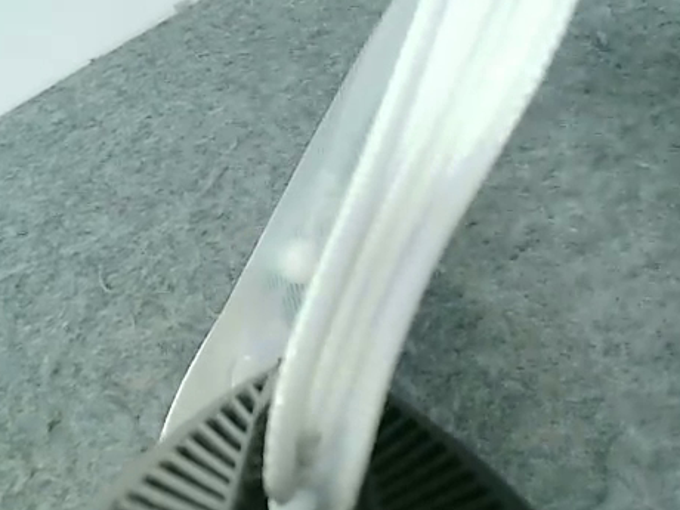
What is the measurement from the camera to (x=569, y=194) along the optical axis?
0.26 m

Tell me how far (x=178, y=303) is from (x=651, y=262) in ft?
0.60

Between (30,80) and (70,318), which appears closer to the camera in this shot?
(70,318)

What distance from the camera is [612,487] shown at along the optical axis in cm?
20.8

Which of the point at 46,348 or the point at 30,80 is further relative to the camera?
the point at 30,80

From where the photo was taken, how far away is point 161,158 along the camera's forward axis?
0.32 m

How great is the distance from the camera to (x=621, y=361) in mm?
225

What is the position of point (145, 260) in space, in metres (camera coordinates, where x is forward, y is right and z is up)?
(0.291, -0.084, -0.003)

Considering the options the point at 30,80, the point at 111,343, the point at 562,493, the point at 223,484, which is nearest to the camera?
the point at 223,484

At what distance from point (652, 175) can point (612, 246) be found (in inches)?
1.37

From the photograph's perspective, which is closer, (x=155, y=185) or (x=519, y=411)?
(x=519, y=411)

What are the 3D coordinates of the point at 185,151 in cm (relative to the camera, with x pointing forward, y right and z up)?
(31.6, -7.2, 4.8)

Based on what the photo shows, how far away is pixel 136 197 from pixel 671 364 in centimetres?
23.1

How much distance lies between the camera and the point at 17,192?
0.33 meters

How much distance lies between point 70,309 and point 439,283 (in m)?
0.16

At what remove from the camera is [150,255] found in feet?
0.96

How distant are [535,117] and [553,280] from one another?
75 millimetres

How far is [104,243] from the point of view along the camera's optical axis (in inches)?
11.84

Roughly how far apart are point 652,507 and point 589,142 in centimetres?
13.9

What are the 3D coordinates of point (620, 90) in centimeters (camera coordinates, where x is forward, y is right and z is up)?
(27.6, 11.6, 6.8)

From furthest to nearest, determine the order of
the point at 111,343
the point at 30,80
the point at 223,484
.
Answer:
the point at 30,80, the point at 111,343, the point at 223,484

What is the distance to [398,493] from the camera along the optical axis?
90 millimetres

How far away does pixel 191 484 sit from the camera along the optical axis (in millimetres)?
92
